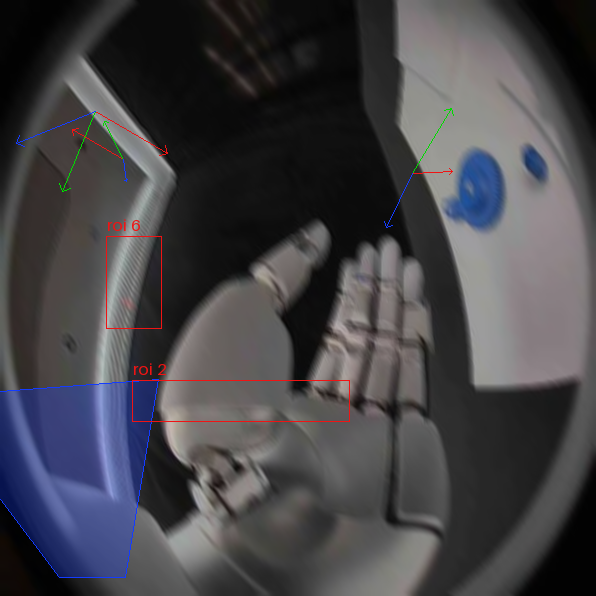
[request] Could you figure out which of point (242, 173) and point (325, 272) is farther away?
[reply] point (242, 173)
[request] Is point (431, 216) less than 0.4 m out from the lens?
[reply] yes
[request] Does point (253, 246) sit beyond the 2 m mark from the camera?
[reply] no
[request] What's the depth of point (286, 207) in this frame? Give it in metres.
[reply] 0.750 m
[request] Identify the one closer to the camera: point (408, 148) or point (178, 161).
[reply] point (408, 148)
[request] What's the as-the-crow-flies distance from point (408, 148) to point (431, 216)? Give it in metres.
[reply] 0.125 m
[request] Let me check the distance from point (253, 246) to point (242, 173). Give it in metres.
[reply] 0.469 m
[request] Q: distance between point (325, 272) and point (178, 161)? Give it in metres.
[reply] 1.611 m
